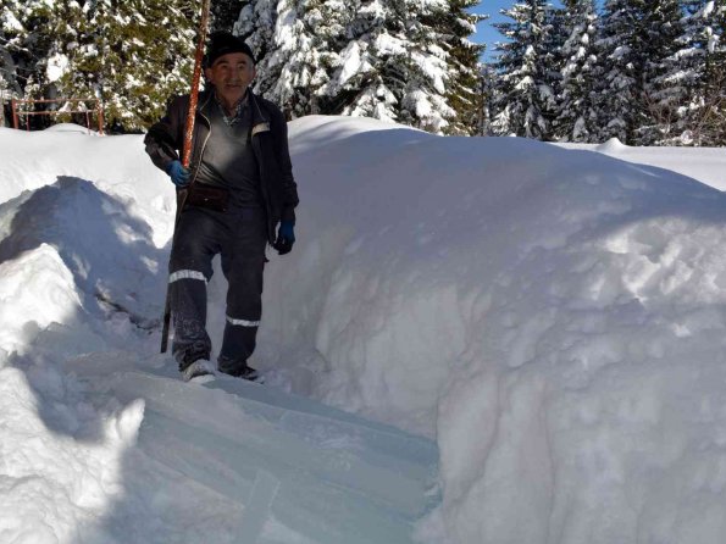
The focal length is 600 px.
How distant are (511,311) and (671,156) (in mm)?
5866

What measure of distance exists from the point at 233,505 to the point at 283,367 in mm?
1402

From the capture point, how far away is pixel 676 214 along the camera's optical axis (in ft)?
8.11

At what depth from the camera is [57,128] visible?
12638mm

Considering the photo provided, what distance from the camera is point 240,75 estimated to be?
3.38 metres

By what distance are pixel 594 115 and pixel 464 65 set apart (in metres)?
8.93

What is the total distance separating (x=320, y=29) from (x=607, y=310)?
16.7 metres

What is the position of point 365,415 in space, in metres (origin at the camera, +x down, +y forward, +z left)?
(0.70, 2.94, -0.01)

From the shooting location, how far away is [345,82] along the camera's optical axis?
1649cm

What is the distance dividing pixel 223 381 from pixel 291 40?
618 inches

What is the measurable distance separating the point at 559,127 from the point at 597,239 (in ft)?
103

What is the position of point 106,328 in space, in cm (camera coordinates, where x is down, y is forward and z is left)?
(38, 398, 172)

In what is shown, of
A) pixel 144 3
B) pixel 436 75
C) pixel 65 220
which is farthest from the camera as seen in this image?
pixel 144 3

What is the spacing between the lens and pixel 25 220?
213 inches

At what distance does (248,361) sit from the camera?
3839mm

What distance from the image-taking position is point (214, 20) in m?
27.6

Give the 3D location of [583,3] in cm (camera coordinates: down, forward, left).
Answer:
(-1300, 2922, -1066)

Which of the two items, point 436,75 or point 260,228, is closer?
point 260,228

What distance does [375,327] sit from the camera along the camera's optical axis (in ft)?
10.2

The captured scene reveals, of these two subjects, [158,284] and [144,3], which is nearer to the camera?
[158,284]

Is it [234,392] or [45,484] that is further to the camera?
[234,392]

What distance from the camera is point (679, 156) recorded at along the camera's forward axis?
7.22m

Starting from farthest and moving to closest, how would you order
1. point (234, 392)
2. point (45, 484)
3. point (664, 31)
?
point (664, 31) → point (234, 392) → point (45, 484)
